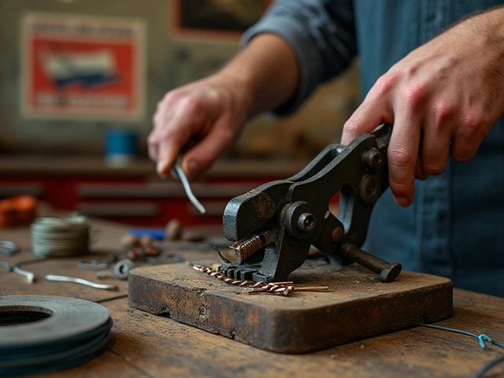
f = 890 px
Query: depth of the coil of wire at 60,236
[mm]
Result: 997 mm
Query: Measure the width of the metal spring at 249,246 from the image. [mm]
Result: 10 mm
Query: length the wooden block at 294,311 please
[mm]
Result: 248 mm
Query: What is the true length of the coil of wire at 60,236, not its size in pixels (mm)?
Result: 65 mm
